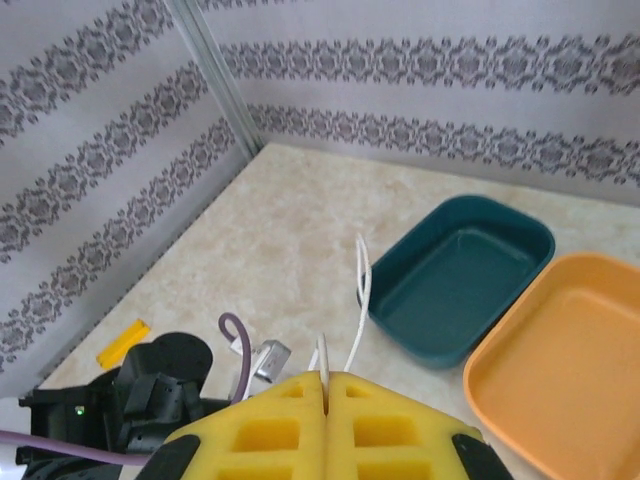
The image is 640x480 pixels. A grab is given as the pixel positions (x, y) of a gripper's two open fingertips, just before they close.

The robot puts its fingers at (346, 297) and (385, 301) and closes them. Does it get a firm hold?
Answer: Yes

